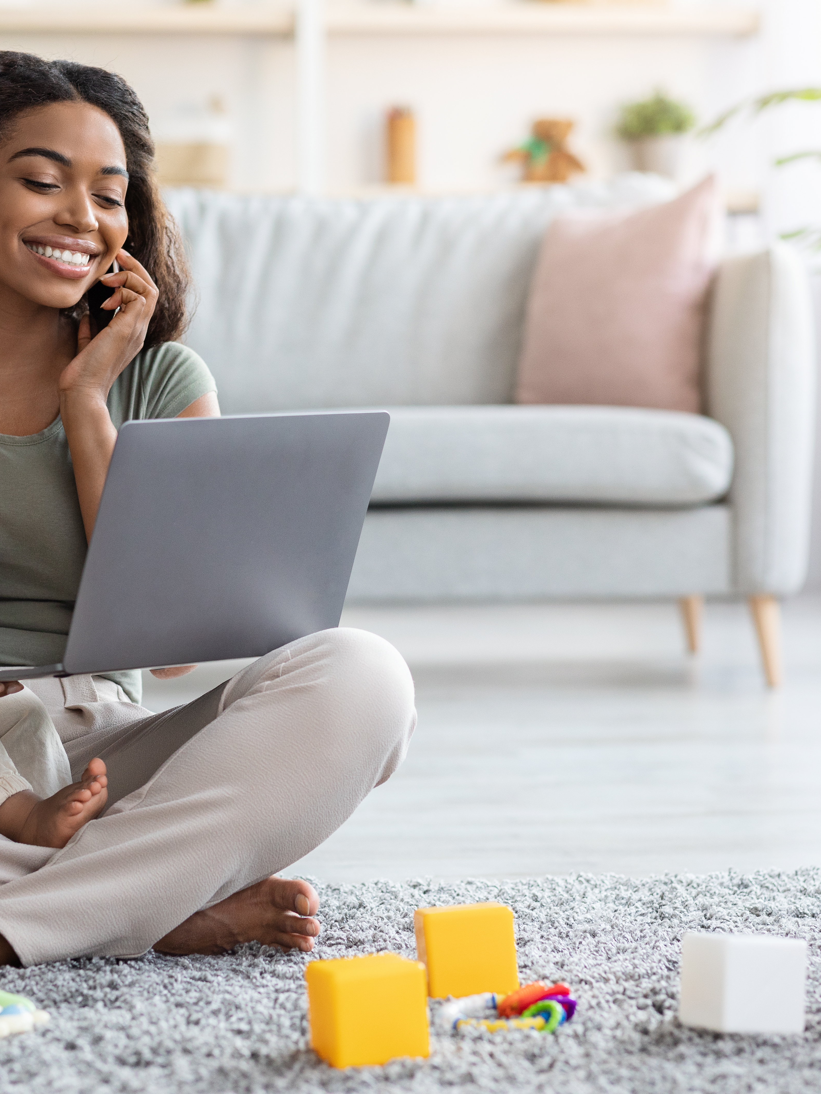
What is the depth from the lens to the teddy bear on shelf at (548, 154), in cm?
930.5
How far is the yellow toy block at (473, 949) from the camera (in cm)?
369.8
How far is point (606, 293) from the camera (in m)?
6.052
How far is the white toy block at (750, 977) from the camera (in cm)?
360.7
